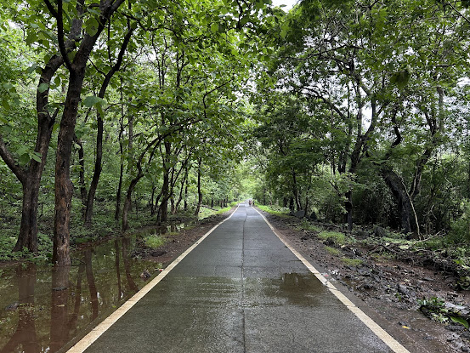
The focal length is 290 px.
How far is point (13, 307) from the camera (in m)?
4.39
